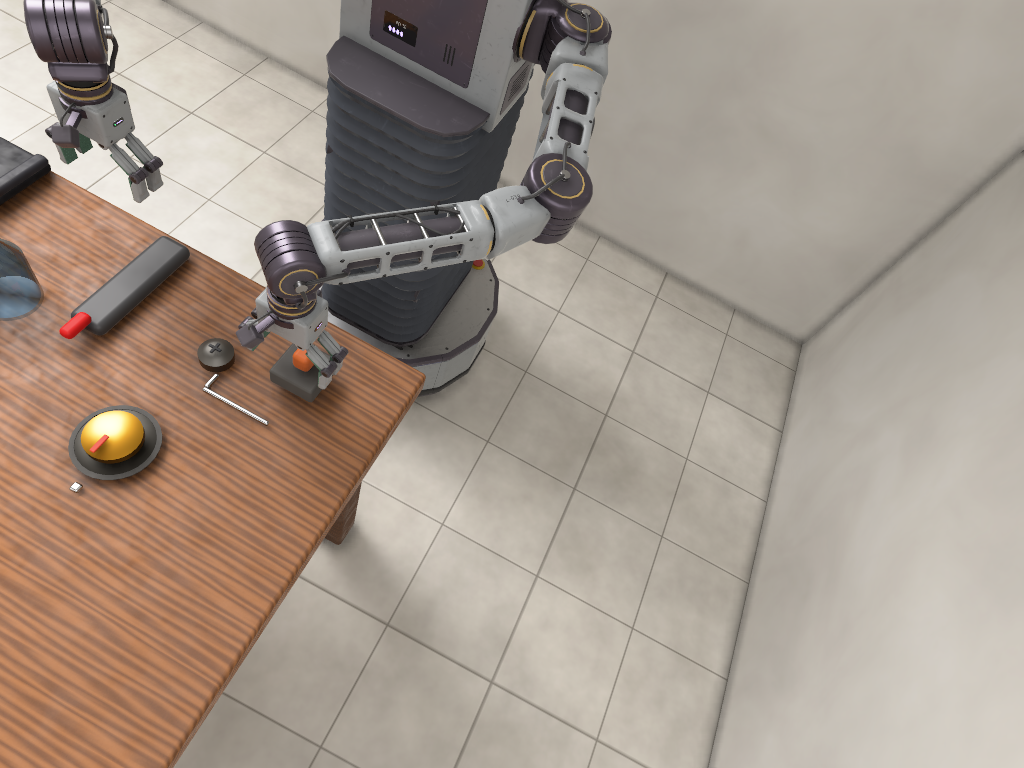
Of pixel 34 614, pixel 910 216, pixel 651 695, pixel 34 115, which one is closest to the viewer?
pixel 34 614

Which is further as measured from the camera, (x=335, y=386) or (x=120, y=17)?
(x=120, y=17)

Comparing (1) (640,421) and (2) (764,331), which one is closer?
(1) (640,421)

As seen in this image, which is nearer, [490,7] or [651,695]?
[490,7]

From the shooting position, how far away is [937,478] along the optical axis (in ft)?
4.70

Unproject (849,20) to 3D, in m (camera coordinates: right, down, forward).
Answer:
(0.888, -0.956, 1.732)

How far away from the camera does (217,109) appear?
240.6cm

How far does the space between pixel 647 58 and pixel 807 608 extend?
1634 millimetres

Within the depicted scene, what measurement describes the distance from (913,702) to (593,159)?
1.86m

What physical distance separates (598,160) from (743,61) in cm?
58.5

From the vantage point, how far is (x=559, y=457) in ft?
6.70

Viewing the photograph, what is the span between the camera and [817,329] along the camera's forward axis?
98.40 inches

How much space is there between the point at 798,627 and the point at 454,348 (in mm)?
1138

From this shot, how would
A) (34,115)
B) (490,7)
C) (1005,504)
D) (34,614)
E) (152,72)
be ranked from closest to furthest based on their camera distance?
(34,614) < (490,7) < (1005,504) < (34,115) < (152,72)

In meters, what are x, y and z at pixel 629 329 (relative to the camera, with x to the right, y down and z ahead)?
(0.426, -0.198, 2.388)

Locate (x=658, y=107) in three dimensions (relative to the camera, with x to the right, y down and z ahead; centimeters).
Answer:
(47.1, -88.9, 211.6)

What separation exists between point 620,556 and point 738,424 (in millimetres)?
701

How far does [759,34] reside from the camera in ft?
6.05

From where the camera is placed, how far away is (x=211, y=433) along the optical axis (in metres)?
1.03

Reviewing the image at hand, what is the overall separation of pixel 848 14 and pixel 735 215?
2.260 feet

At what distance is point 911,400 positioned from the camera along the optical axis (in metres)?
1.68

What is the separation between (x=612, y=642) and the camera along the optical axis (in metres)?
1.79

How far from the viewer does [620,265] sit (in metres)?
2.54
